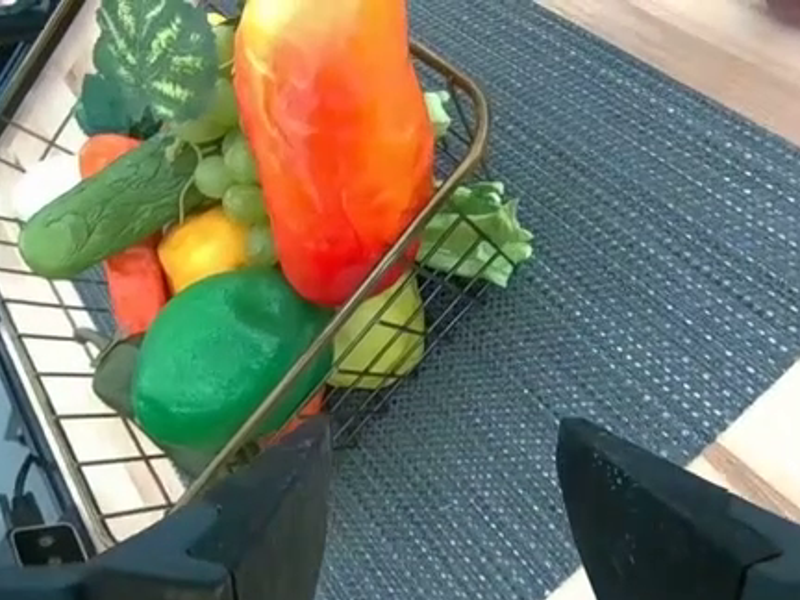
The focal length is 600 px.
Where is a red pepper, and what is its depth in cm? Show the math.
Pixel: (336, 123)
Opposite edges: (259, 161), (430, 123)
Size in the image = sqrt((430 - 259)^2 + (161 - 123)^2) = 175 px
True size ≈ 5.6 cm
Distance from the camera = focal length * true size / size in the image = 600 * 5.6 / 175 = 19.2 cm
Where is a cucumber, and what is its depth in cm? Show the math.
Pixel: (117, 206)
Opposite edges: (28, 264), (195, 159)
Size in the image = sqrt((195 - 28)^2 + (264 - 159)^2) = 197 px
True size ≈ 8.3 cm
Distance from the camera = focal length * true size / size in the image = 600 * 8.3 / 197 = 25.3 cm
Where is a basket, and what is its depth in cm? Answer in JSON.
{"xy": [32, 297], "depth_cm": 52.1}
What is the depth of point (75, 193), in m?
0.255
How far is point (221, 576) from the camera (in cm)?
5.6
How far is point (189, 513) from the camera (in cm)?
6.9
